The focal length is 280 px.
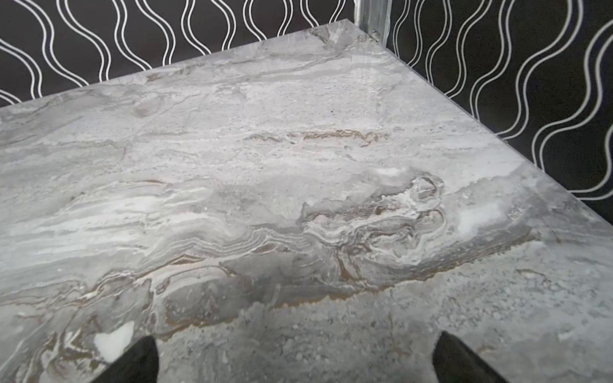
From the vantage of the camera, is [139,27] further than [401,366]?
Yes

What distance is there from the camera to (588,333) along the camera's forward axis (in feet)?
0.48

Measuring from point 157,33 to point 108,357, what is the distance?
1.189 feet

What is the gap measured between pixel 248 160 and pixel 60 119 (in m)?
0.23

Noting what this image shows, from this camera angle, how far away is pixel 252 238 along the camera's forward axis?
0.631 ft

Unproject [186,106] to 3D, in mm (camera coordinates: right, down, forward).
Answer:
(-128, -84, 298)

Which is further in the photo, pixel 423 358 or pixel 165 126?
pixel 165 126

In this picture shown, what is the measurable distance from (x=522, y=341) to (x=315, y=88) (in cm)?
25.9

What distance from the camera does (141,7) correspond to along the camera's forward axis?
1.134 ft

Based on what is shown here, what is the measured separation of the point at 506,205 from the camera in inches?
7.91

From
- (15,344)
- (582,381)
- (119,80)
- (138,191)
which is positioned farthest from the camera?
(119,80)

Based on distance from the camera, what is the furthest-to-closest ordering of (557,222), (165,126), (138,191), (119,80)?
(119,80) > (165,126) > (138,191) > (557,222)

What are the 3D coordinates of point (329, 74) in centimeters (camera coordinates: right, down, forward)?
(2.5, -12.6, 32.7)

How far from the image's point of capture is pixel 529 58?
23.0 cm

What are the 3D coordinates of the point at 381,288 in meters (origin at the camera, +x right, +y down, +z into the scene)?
(0.044, 0.053, 0.166)

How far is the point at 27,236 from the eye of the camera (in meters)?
0.20

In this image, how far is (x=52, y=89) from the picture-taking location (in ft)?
1.16

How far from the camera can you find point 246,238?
0.632 ft

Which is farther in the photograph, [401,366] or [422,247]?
[422,247]

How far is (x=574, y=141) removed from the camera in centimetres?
21.5

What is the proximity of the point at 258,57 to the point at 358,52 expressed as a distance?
4.98 inches

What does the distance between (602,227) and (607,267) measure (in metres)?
0.03

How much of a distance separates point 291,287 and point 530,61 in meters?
0.25
